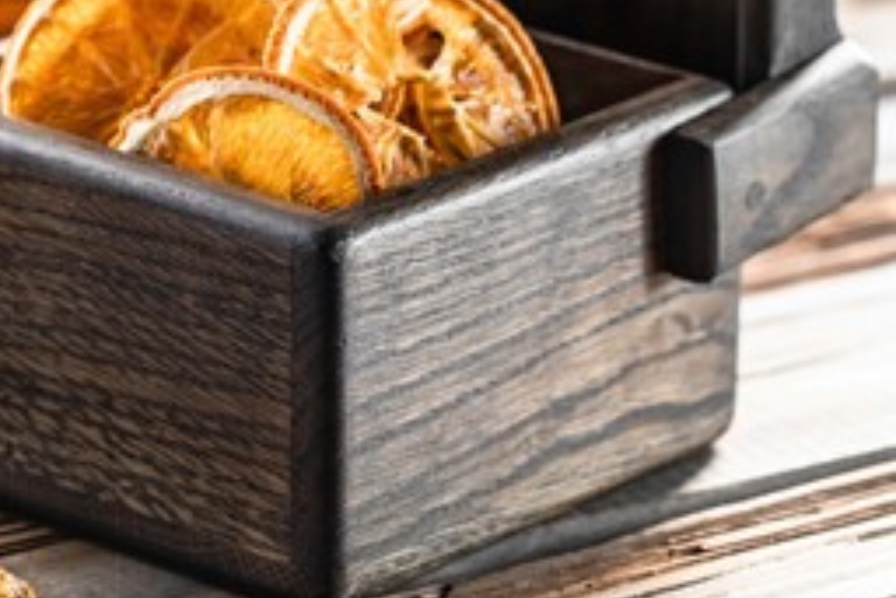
**Question:** What's the real length of the box side panel near 519,354, longest dimension?
**Answer:** 11.8 cm

**Question:** distance from camera to the dried orange slice near 131,29?
**Answer:** 107.0 cm

**Question:** Please estimate how far the stack of dried orange slices near 274,61 lies from the wooden storage box near 495,274.
**Answer:** 5.9 cm

**Question:** Say the depth of the wooden storage box near 495,274.
**Answer:** 102.7 cm

